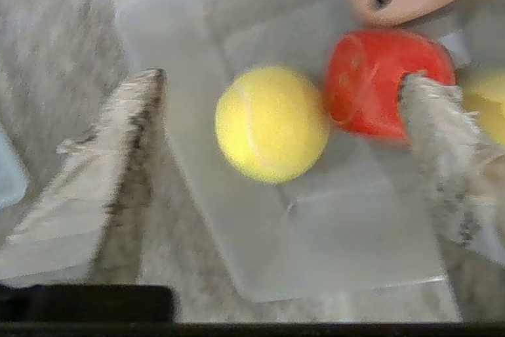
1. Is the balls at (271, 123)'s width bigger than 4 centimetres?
yes
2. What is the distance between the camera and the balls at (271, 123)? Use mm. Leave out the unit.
226
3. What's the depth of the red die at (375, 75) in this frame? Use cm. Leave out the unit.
20.9
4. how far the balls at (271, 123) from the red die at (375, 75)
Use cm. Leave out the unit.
5.9
